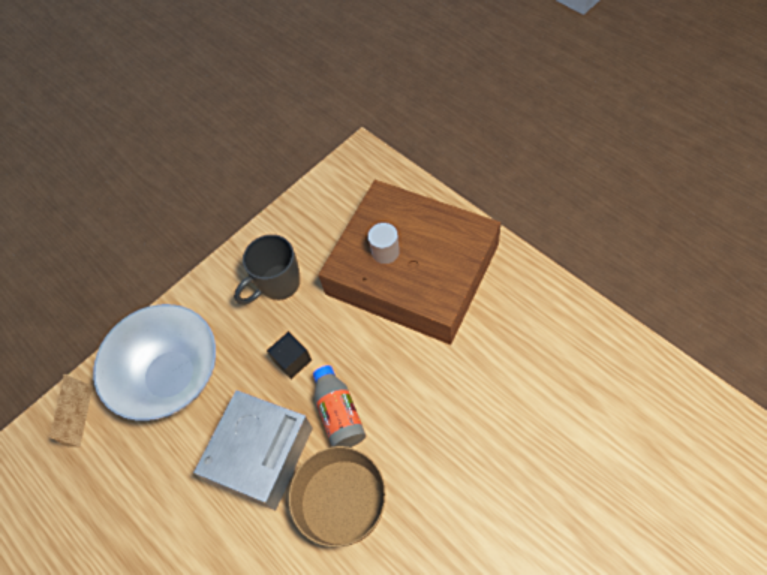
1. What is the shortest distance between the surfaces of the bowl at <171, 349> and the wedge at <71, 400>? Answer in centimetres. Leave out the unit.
4.8
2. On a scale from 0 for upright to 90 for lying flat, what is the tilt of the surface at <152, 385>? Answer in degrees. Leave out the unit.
88
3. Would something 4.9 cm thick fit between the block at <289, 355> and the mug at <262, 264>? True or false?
True.
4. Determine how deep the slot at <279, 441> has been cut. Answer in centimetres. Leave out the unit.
1.9
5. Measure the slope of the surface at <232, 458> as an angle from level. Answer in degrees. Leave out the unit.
0
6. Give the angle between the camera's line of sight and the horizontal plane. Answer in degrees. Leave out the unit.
61
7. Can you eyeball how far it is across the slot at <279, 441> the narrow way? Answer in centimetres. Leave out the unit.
1.8
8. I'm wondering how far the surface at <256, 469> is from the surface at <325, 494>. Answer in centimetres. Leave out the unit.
10.1
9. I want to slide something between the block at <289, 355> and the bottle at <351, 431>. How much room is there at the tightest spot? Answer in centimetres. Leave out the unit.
2.8
